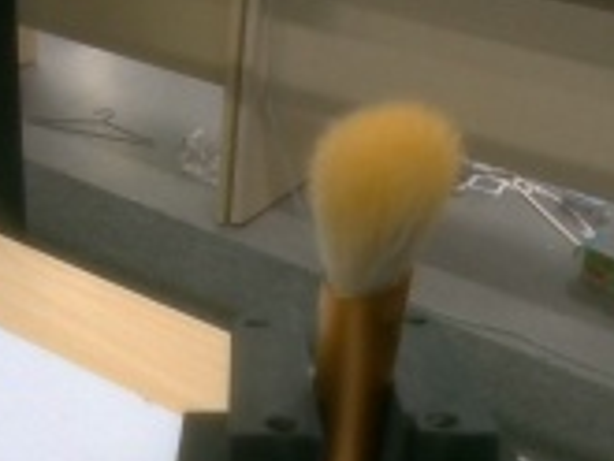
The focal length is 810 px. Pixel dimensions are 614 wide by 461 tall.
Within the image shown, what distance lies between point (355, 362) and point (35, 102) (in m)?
2.595

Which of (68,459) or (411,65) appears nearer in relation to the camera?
(68,459)

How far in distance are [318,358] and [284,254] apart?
1.793 m

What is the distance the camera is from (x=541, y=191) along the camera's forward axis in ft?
7.760

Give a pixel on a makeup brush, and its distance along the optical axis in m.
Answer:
(381,202), 0.078 m

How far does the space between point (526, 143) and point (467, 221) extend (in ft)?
1.951

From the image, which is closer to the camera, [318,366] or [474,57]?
[318,366]

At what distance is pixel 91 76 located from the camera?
8.996 feet

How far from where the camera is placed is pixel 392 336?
3.36 inches

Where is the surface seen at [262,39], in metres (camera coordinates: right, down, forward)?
(-0.098, -0.401, 1.764)

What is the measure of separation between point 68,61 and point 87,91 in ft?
0.908

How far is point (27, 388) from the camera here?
1.262 feet

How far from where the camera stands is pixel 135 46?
190.8 centimetres

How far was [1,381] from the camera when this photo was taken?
0.386 meters

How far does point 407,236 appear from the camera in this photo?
80 millimetres

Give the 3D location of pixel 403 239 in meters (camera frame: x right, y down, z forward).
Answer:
(0.009, 0.001, 0.080)

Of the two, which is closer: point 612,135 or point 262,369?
point 262,369

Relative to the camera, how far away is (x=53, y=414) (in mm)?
371
